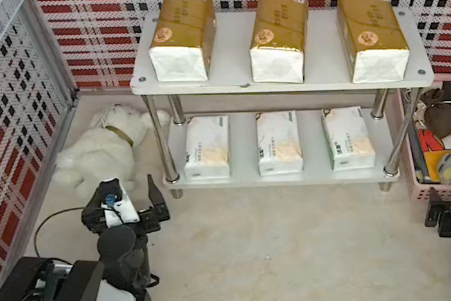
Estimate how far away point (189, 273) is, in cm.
92.3
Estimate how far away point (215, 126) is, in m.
1.008
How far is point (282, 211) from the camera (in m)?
1.023
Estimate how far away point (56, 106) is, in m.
1.247
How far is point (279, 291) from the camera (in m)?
0.901
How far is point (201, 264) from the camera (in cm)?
94.0
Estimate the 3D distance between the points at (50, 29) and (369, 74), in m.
0.808
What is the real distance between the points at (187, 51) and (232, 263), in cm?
44.6
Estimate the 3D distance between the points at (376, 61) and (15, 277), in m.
0.559
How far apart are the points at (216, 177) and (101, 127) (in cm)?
28.9
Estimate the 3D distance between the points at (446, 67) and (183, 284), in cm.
85.5
